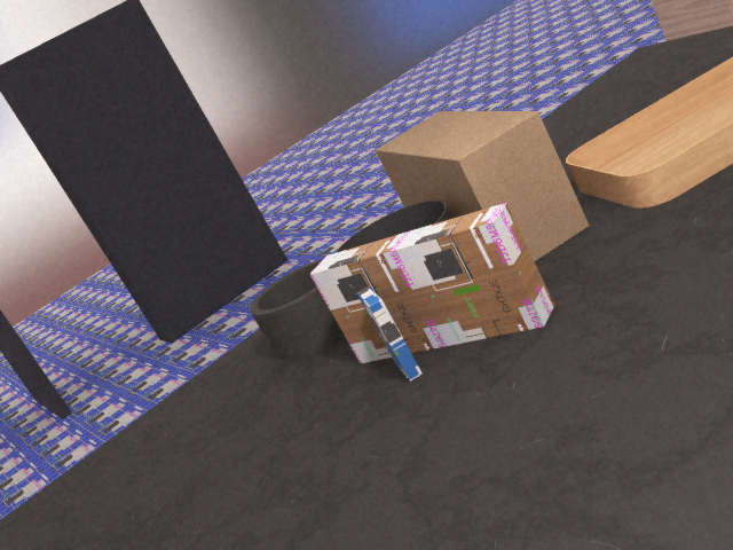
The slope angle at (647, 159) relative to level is 0 degrees.
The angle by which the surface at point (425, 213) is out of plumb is 2 degrees.
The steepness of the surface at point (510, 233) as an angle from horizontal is 90 degrees.
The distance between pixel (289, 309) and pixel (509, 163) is 22 cm.
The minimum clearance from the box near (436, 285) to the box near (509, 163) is 6 cm.
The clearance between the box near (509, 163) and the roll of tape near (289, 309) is 9 cm.
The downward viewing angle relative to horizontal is 18 degrees.
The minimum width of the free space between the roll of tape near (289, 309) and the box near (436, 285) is 5 cm.
